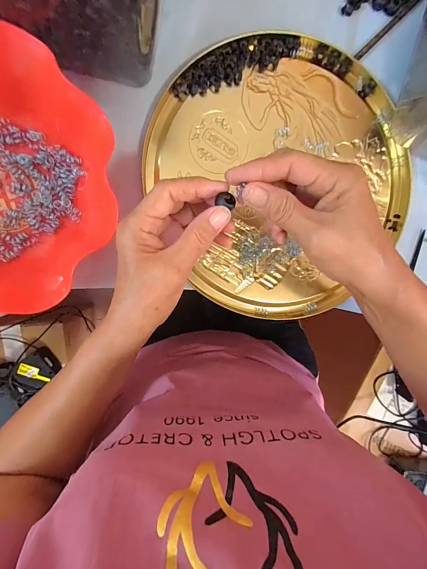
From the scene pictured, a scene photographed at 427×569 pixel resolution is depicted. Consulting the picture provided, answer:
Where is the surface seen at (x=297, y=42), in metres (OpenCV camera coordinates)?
(0.091, -0.262, 0.302)

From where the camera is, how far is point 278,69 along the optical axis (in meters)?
0.307

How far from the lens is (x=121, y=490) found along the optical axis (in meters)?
0.177

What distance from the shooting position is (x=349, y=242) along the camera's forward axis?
19.3cm

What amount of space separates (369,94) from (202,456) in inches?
16.12

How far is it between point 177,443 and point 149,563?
0.239ft

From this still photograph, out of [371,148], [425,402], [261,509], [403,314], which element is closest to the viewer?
[261,509]

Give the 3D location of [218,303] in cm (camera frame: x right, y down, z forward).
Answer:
(0.6, 2.2, 32.4)

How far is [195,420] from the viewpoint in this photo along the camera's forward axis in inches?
9.50

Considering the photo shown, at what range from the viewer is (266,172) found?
0.649 feet

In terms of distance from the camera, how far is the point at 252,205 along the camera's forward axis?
0.673 ft

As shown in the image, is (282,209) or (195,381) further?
(195,381)

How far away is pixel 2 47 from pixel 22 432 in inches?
12.61

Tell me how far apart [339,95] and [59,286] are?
14.09 inches

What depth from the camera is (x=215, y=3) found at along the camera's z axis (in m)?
0.286

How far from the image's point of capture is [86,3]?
18.8 centimetres

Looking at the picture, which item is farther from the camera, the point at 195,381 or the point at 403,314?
the point at 195,381

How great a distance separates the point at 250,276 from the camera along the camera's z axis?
0.317m

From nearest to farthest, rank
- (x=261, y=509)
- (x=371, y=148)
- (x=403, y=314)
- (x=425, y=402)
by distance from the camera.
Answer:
(x=261, y=509) < (x=403, y=314) < (x=425, y=402) < (x=371, y=148)

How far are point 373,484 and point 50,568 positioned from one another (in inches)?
7.92

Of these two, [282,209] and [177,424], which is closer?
[282,209]

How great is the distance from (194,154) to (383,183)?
0.743 ft

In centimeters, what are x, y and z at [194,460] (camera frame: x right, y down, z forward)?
(-1.4, 12.6, 19.9)
